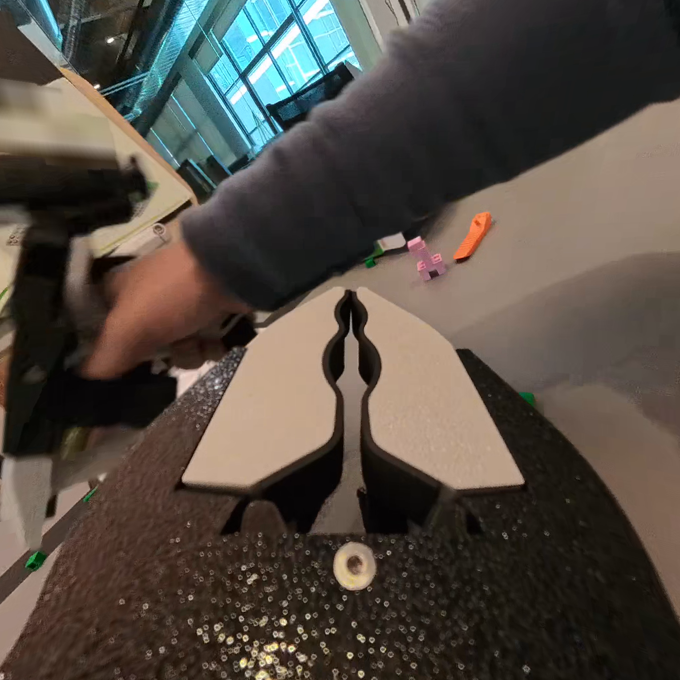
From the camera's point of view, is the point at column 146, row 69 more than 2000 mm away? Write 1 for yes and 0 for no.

1

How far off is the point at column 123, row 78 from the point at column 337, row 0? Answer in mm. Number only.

3149

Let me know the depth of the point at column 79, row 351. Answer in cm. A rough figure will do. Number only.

16

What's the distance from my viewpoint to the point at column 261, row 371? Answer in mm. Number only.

89

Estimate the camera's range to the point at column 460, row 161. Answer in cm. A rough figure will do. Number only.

15

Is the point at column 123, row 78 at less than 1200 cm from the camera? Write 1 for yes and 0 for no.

1

